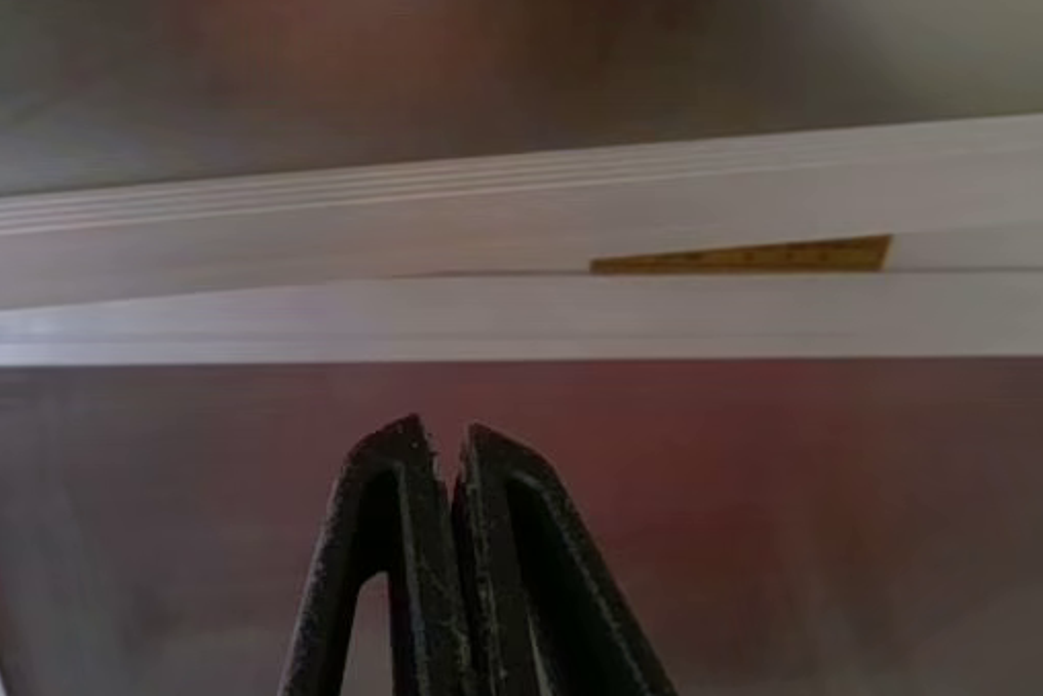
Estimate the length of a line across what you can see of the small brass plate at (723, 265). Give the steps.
Actual span ≈ 8.8 cm
Opposite edges: (603, 275), (889, 252)
Span in the image = √((889 - 603)² + (275 - 252)²) = 287 px
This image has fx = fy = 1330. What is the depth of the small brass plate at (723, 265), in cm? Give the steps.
Depth = focal length · actual span / span in the image = 1330 · 8.8 / 287 = 40.8 cm
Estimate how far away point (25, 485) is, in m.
0.499
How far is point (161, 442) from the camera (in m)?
0.480
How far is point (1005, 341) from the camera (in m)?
0.430
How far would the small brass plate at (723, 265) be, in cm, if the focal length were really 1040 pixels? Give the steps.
Depth = focal length · actual span / span in the image = 1040 · 8.8 / 287 = 31.9 cm
